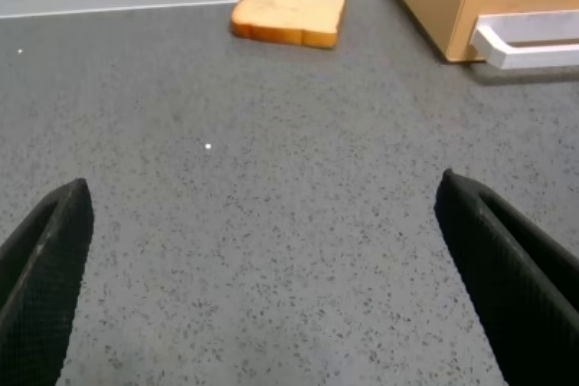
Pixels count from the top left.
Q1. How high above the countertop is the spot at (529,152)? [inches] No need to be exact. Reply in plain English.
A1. Measured up from the countertop, the spot at (529,152) is at 0 inches.

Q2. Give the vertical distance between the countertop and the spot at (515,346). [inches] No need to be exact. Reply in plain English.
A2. The spot at (515,346) is 7 inches above the countertop.

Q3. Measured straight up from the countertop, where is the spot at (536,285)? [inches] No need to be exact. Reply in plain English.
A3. Relative to the countertop, the height of the spot at (536,285) is 7 inches.

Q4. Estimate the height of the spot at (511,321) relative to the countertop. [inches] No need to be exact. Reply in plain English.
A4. Measured up from the countertop, the spot at (511,321) is at 7 inches.

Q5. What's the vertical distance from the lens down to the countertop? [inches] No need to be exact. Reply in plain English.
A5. The lens's height over the countertop is 10 inches.

